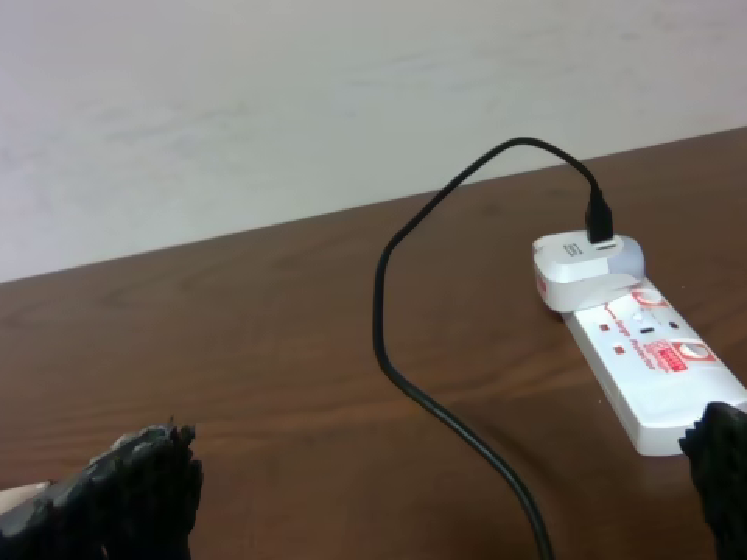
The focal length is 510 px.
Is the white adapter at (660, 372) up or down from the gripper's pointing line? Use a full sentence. For pointing at the white adapter at (660, 372), the required vertical shift in the gripper's frame is down.
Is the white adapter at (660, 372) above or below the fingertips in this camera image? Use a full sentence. In the camera image, the white adapter at (660, 372) is above the fingertips.
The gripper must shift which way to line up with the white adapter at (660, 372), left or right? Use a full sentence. Aligning the TCP with the white adapter at (660, 372) requires a shift to the right.
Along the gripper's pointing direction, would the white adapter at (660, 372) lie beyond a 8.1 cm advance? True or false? True.
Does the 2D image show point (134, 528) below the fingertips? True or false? True.
